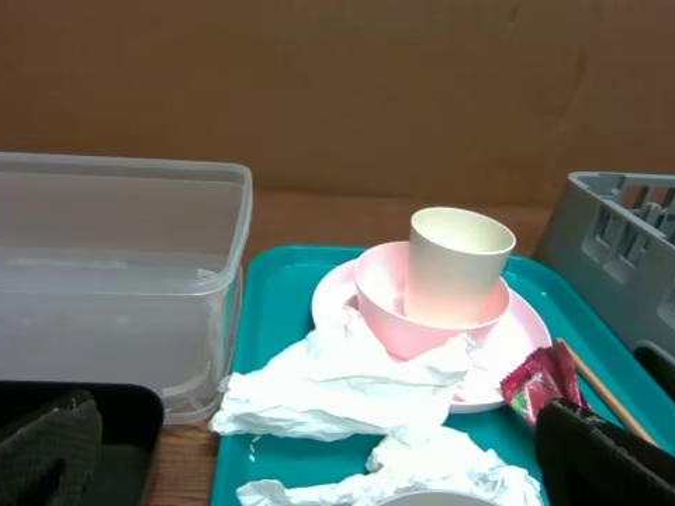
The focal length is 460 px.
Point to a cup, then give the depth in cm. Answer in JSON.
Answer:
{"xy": [460, 260], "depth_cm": 31.5}

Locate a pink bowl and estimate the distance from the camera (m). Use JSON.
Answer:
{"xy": [383, 316], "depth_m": 0.325}

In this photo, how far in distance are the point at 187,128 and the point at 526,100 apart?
1.360 ft

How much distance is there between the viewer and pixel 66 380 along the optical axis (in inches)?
10.54

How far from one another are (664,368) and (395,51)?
1.322ft

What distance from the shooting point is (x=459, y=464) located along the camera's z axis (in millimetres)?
262

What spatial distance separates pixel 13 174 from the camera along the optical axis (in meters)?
0.368

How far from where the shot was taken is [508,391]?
0.294 meters

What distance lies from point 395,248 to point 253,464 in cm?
21.5

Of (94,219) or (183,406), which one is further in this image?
(94,219)

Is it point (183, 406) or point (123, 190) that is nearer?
point (183, 406)

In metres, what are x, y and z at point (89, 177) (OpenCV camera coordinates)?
(-0.209, -0.063, 0.375)

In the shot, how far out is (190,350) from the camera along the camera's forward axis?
0.261 metres

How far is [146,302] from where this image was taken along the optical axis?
0.234 meters

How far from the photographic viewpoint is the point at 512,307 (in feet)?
1.296

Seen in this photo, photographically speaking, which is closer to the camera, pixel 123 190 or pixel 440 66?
pixel 123 190

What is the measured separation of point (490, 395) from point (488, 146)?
0.372m

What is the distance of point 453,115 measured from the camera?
1.847 ft

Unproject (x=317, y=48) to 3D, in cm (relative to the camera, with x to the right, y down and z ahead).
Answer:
(-2.4, -23.2, 51.7)
